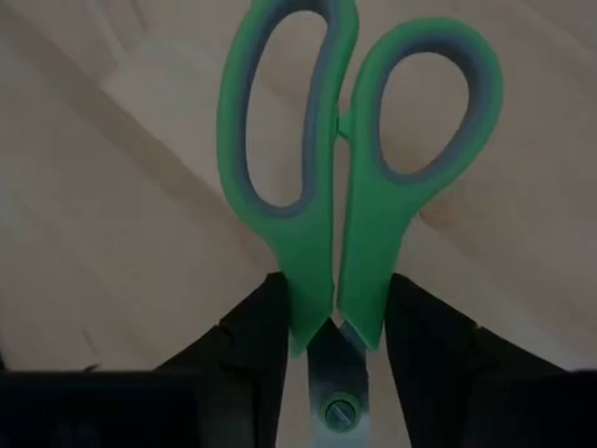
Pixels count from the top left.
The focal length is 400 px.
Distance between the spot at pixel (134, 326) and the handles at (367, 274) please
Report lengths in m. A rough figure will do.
Roughly 0.11 m.
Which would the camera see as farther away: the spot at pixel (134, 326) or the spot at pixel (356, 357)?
Looks like the spot at pixel (134, 326).
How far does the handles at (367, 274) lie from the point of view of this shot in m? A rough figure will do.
0.10 m from the camera.
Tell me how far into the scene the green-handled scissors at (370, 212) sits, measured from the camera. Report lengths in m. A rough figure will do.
I'd estimate 0.10 m.
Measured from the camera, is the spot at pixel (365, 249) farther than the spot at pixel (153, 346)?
No
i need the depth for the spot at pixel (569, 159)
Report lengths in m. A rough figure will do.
That's 0.15 m.
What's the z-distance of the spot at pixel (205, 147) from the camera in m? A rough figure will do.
Roughly 0.17 m from the viewpoint.
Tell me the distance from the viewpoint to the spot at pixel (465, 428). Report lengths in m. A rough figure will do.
It's 0.06 m away.
